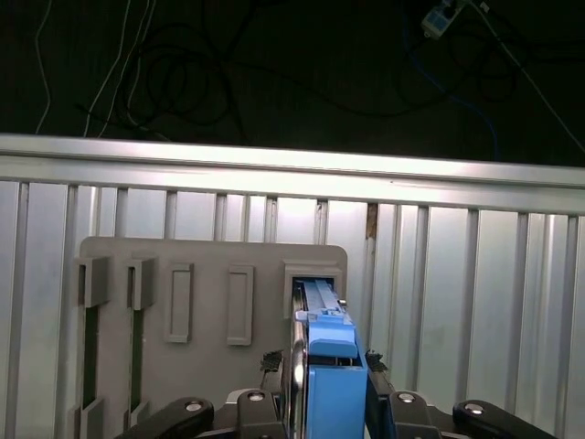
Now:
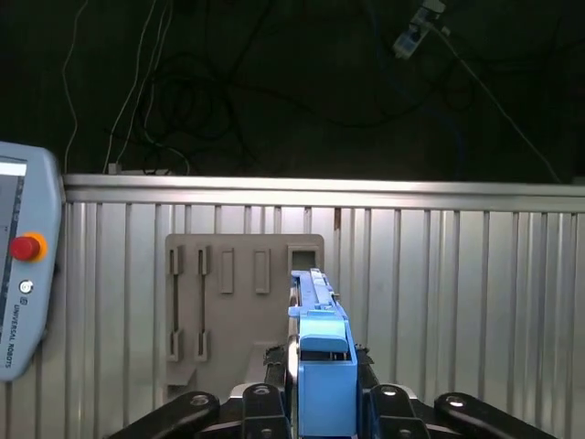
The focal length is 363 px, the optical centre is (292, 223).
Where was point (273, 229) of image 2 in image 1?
[263, 235]
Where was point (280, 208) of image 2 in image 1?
[275, 199]
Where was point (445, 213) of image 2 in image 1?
[552, 220]
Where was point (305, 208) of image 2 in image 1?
[318, 201]
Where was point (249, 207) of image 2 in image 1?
[225, 195]
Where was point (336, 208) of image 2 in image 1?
[370, 204]
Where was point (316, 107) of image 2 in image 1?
[329, 91]
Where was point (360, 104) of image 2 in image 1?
[380, 90]
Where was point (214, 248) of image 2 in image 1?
[160, 263]
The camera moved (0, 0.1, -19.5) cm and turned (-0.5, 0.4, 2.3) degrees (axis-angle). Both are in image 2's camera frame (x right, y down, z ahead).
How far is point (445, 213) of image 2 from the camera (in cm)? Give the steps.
Same point in image 1: (552, 220)
Lens distortion: small
Corrected for the turn = (552, 220) rotated by (0.5, -0.4, -2.3) degrees = (548, 207)
Parallax in x = 548 - 445 = 103 px
Pixels from centre = 548 - 292 = 256 px
Depth = (focal length * move right - pixels from centre * move ahead) / parallax = (363 * 0 - 256 * (-19.5)) / 103 = (0 - (-4992)) / 103 = 4992 / 103 = 48.5 cm
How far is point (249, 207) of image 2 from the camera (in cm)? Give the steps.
Same point in image 1: (225, 195)
Lens distortion: small
Corrected for the turn = (225, 195) rotated by (0.5, -0.4, -2.3) degrees = (221, 195)
Parallax in x = 221 - 249 = -28 px
Pixels from centre = 221 - 292 = -71 px
Depth = (focal length * move right - pixels from centre * move ahead) / parallax = (363 * 0 - (-71) * (-19.5)) / (-28) = (0 - 1384.5) / (-28) = -1384.5 / (-28) = 49.4 cm
